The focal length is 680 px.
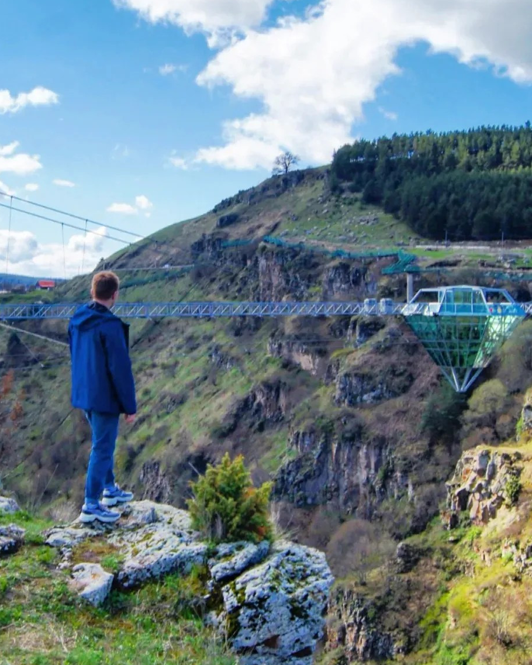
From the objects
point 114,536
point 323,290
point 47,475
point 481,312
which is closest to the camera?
point 114,536

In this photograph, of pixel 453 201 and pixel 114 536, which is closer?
pixel 114 536

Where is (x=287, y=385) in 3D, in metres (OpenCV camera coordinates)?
(1.33, 3.32, 42.37)

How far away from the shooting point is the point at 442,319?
32107mm

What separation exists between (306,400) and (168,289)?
3227 centimetres

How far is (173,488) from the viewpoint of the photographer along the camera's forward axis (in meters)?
39.8

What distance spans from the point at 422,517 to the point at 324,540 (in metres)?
5.83

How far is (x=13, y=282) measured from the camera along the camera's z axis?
65928mm

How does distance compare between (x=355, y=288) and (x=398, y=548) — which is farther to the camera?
(x=355, y=288)

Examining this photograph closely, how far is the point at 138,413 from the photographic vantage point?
51.9 m

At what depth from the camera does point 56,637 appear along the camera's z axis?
328cm

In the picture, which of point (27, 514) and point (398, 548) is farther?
point (398, 548)

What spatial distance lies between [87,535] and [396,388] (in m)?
31.8

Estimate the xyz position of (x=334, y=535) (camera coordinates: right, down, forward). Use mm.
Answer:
(3016, 8983, 30025)

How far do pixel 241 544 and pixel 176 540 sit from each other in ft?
1.34

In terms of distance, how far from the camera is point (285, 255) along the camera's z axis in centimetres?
5378

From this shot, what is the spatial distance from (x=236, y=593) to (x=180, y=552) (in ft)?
1.55

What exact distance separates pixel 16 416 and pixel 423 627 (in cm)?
1743

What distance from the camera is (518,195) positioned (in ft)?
156

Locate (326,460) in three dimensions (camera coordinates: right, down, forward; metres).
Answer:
(3.14, 6.64, 35.18)

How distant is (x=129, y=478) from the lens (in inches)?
1761

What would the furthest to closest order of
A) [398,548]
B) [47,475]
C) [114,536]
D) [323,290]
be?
[323,290]
[47,475]
[398,548]
[114,536]

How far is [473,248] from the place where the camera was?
43.9 metres
